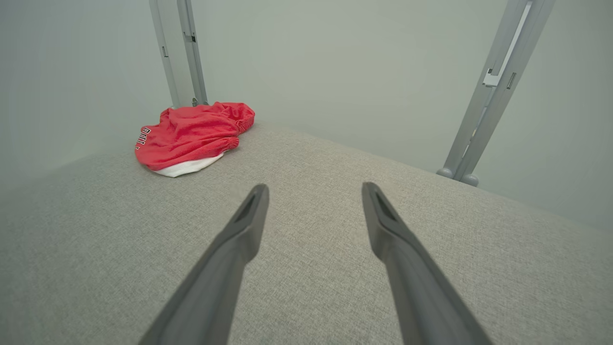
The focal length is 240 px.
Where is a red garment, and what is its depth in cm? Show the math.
Location: (197, 132)
Endpoints: (135, 146), (253, 117)
Span in pixels = sqrt((253 - 135)^2 + (146 - 117)^2) = 122 px
Physical span: about 21.7 cm
Depth = focal length * physical span / span in pixels = 240 * 21.7 / 122 = 42.7 cm
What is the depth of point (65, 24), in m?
0.595
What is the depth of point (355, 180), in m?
0.337
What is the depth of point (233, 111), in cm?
49.6
